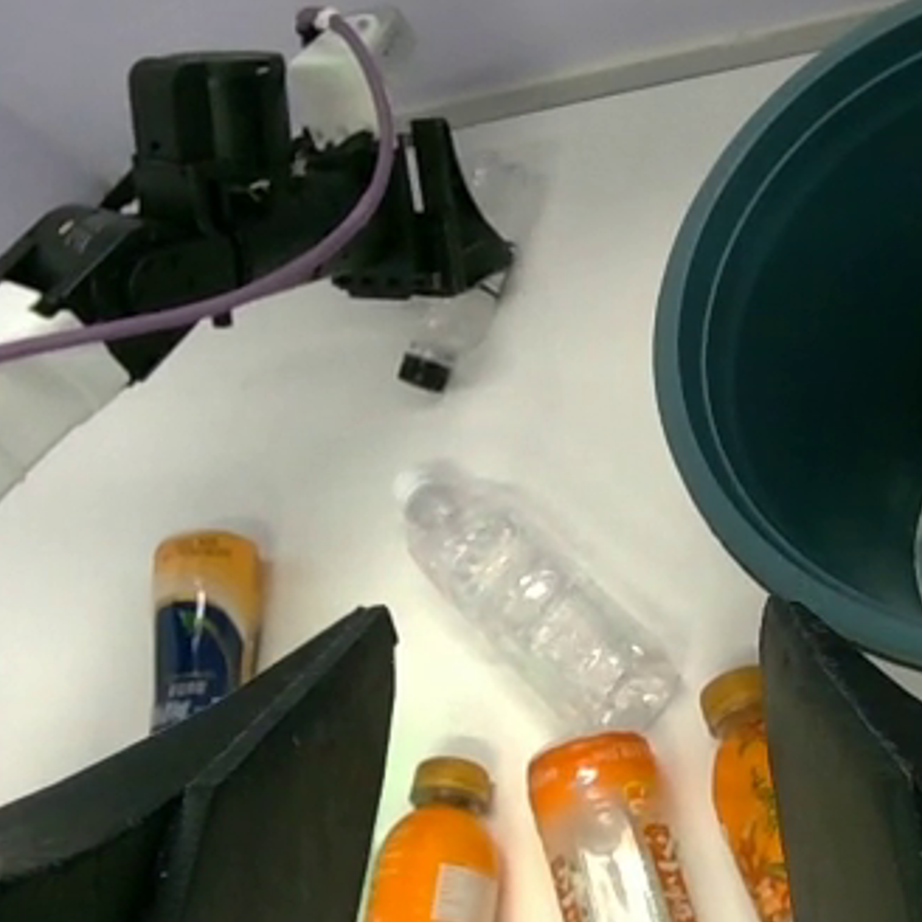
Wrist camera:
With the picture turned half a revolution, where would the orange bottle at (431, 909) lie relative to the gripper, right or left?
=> right
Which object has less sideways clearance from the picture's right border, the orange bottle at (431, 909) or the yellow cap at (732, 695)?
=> the yellow cap
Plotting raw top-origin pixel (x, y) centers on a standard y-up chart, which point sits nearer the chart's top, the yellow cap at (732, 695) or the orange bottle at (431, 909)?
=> the orange bottle
